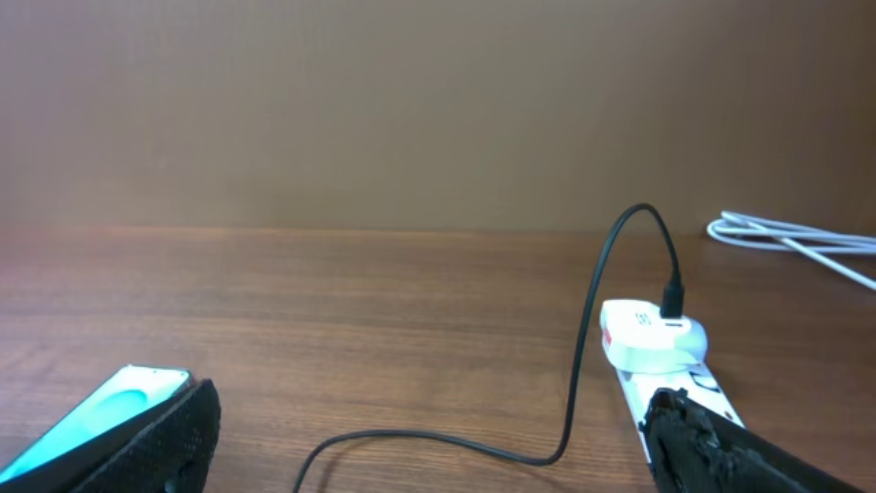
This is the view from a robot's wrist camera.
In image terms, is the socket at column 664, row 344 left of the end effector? no
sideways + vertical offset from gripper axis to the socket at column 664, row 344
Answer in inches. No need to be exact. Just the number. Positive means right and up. [7, -5]
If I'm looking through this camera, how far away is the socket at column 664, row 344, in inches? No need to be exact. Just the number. 13
